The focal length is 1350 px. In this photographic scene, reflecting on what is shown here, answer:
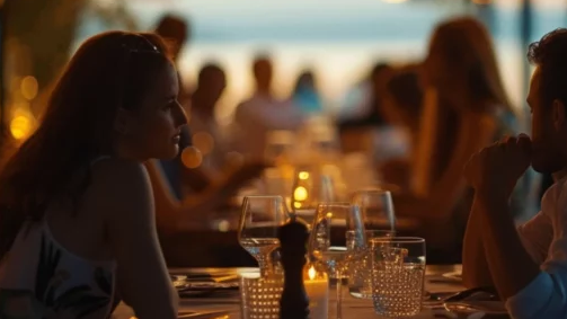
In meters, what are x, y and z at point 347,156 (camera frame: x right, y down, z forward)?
(0.43, -0.02, 8.97)

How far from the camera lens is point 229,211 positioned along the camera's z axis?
18.3 feet

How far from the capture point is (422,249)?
8.67 feet

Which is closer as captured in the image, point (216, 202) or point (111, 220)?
point (111, 220)

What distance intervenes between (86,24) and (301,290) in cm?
1162

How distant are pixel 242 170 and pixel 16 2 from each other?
7425 millimetres

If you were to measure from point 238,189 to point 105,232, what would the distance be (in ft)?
9.50

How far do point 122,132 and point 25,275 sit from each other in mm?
342

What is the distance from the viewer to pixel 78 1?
1309 centimetres

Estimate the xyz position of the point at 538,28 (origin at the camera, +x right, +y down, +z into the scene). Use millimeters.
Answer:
(2275, -1167, 11961)

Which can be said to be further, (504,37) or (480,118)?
(504,37)

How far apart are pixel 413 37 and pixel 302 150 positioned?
38.2ft

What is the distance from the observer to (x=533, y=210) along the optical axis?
1153cm

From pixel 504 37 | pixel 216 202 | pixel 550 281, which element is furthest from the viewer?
pixel 504 37

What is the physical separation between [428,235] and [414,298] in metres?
2.71

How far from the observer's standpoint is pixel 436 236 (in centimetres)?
533

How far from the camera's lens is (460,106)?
5458 mm

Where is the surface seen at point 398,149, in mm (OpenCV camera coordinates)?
(846, -74, 9949)

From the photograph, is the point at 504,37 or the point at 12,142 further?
the point at 504,37

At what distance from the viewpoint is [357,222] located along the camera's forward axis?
2.76 meters

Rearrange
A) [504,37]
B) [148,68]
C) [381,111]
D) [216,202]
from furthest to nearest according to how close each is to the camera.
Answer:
[504,37], [381,111], [216,202], [148,68]

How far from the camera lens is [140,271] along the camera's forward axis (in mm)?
2455

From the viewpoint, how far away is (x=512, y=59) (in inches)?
558
